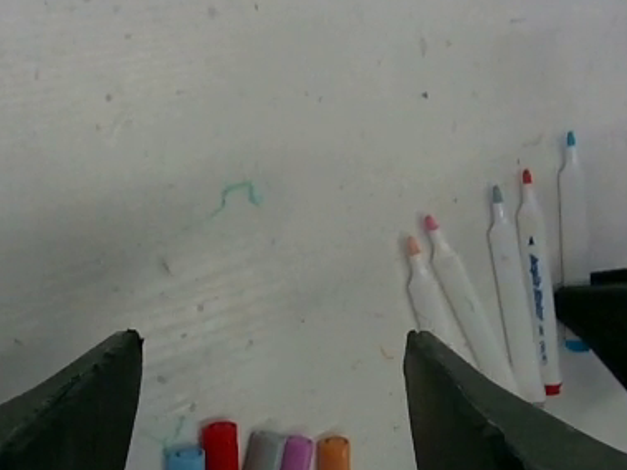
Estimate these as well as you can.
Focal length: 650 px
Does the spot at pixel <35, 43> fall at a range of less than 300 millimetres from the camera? Yes.
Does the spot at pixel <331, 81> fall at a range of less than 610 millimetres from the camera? Yes.
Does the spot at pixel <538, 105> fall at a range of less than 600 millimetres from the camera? Yes.
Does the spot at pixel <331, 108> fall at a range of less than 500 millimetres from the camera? Yes.
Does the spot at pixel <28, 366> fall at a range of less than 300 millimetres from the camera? Yes.
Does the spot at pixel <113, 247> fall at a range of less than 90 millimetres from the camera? No.
